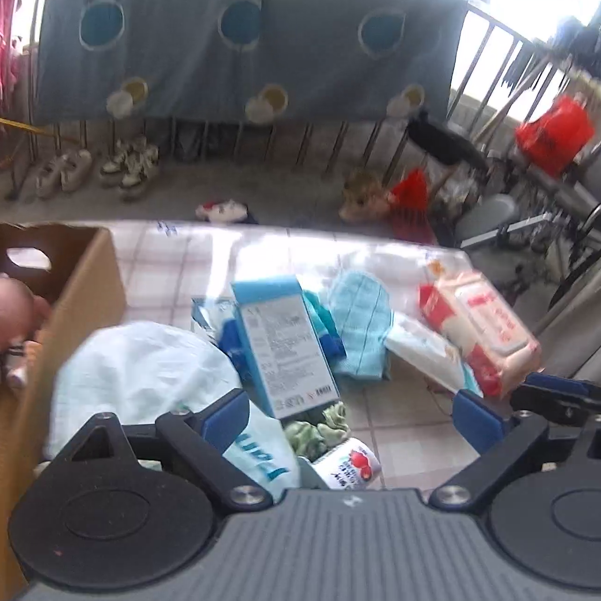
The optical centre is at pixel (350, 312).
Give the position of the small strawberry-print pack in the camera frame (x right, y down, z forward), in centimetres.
(-0.2, 12.3, 26.6)
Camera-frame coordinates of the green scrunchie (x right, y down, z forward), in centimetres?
(-2.4, 10.0, 29.4)
